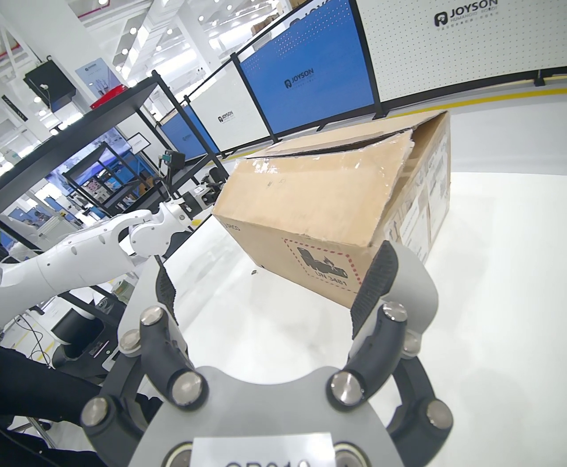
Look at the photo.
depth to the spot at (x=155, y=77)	75.0 cm.
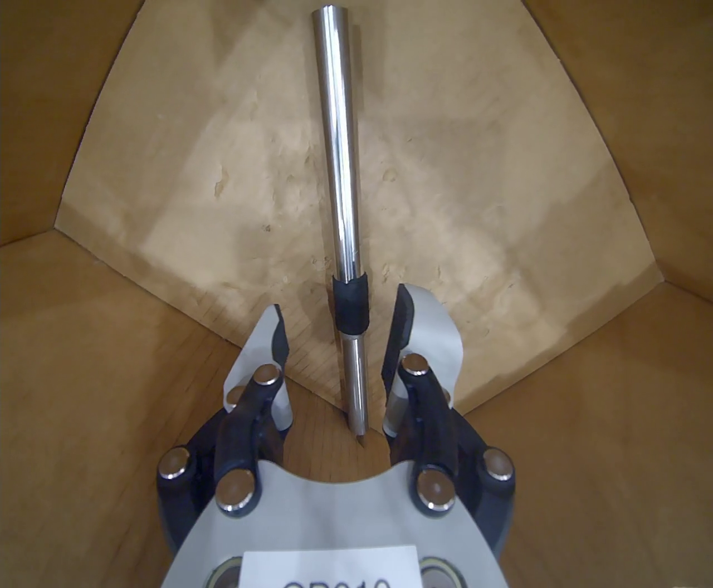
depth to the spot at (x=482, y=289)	16.3 cm.
